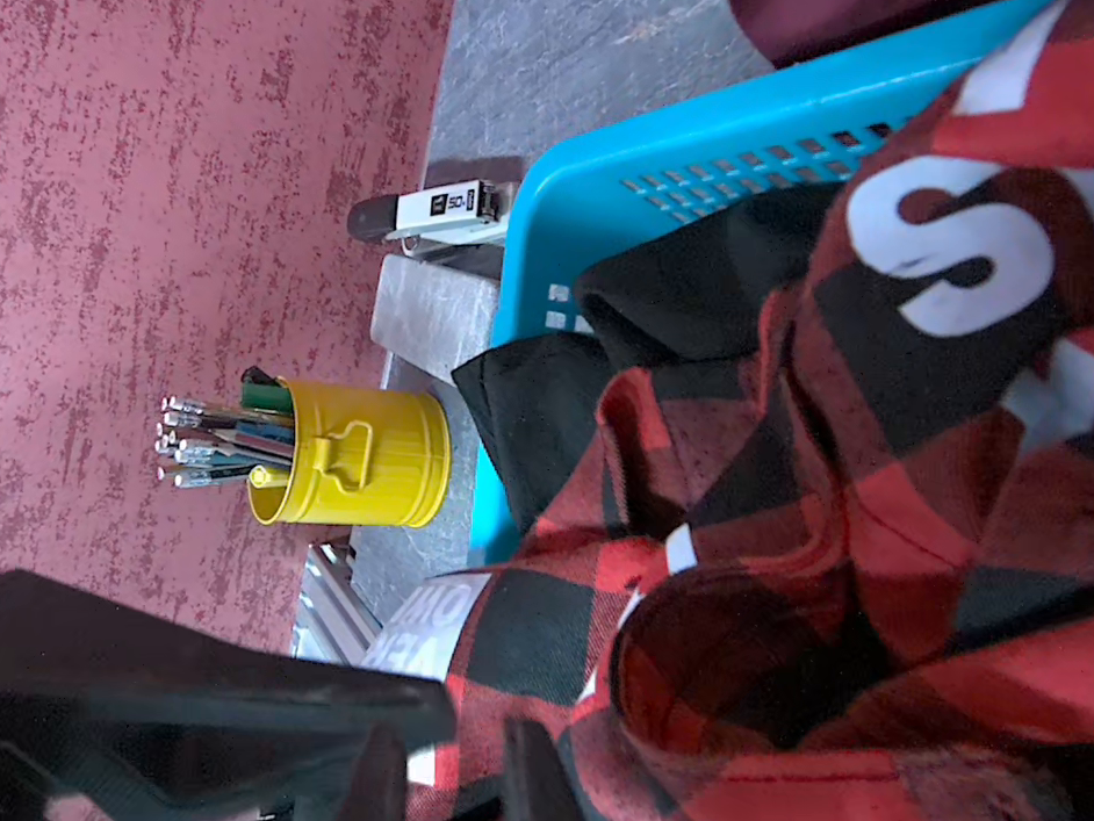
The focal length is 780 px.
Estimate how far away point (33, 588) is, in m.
0.13
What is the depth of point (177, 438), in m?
0.45
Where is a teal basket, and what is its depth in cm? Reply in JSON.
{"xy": [782, 129], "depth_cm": 22.4}
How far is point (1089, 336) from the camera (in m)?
0.13
